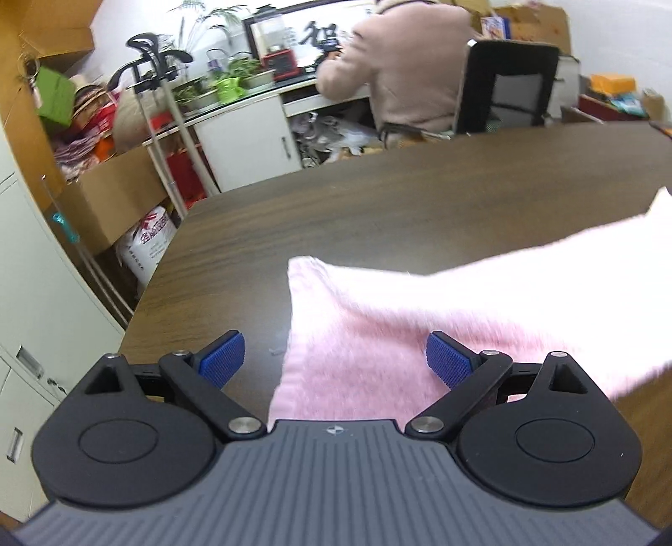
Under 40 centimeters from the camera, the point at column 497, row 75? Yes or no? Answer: no
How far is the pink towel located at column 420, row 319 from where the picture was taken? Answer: 18.8 centimeters
